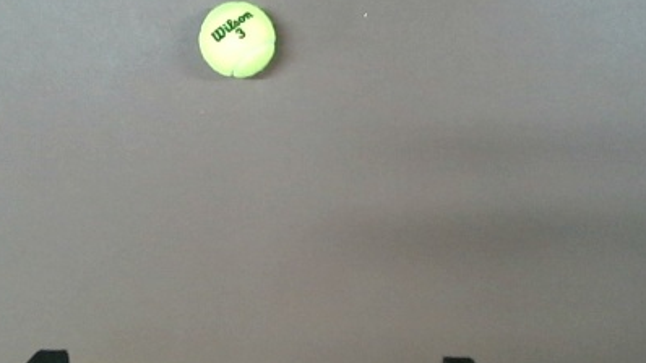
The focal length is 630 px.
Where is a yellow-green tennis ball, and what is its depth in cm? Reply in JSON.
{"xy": [237, 34], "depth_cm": 54.9}
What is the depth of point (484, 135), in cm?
61.9
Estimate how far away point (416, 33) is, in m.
0.607
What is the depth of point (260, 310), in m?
0.646
